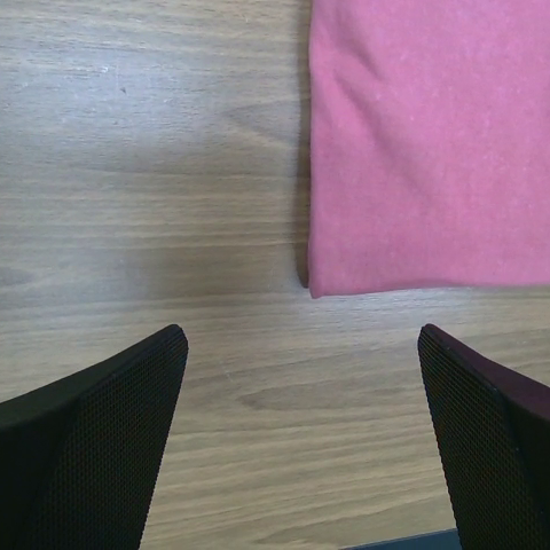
How much further along its pointing direction must the tool tip go to reach the level of the pink cloth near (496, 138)?
[a] 9.9cm
[b] 4.9cm
[c] 6.9cm
[d] 14.0cm
[a] 9.9cm
Must the jaws be moved left so they line up with the pink cloth?
[a] Yes
[b] No
[b] No
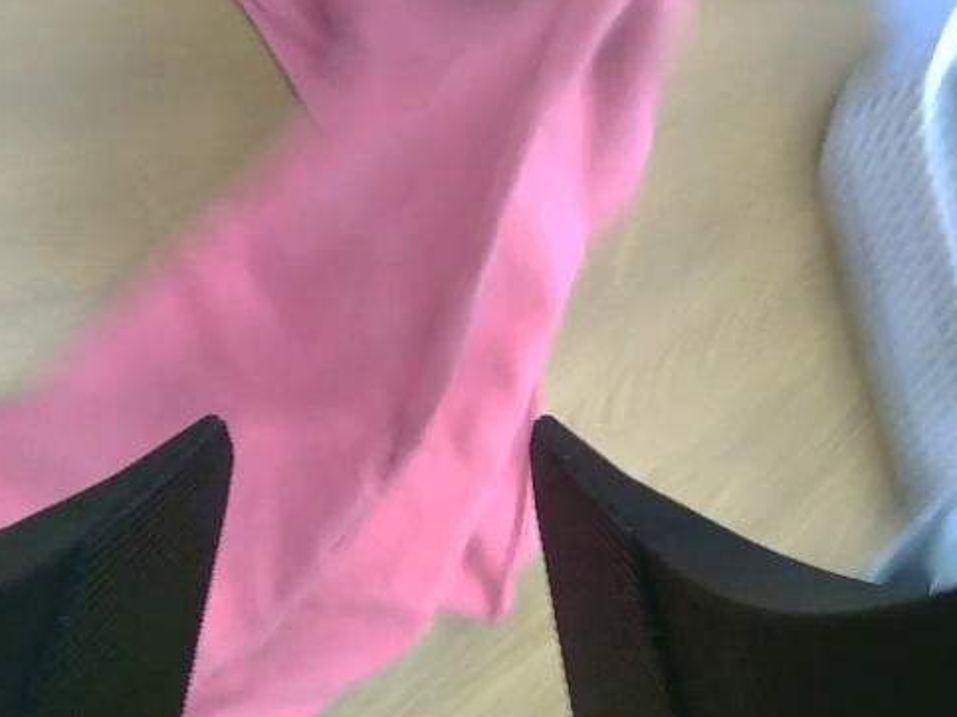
How much further along its pointing direction must the tool tip go to reach the level of the pink cloth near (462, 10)?
[a] 39.9cm
[b] 26.3cm
[b] 26.3cm
Must the jaws be moved left so they line up with the pink cloth?
[a] No
[b] Yes
[a] No
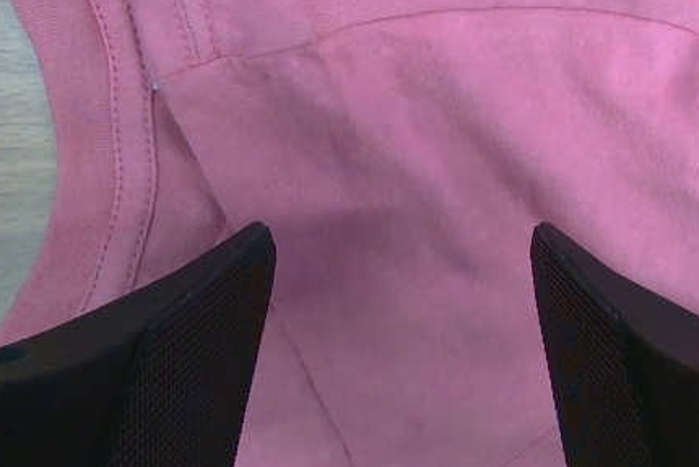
How much further along its pointing direction must the tool tip go to reach the level of the pink cloth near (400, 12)?
[a] 14.1cm
[b] 6.9cm
[b] 6.9cm
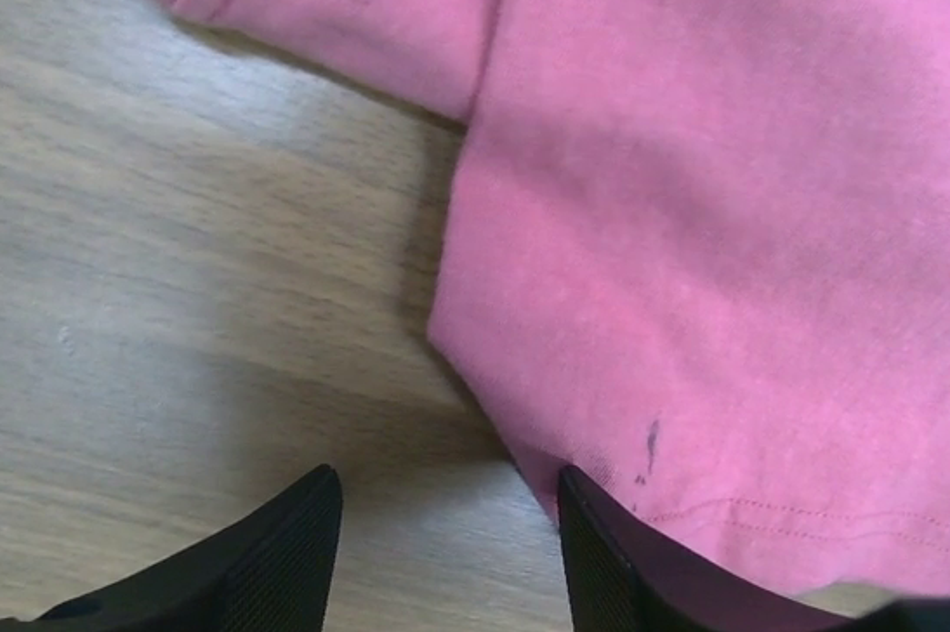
How much further along its pointing direction must the tool tip go to reach the level of the pink cloth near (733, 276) in cm?
2.6cm
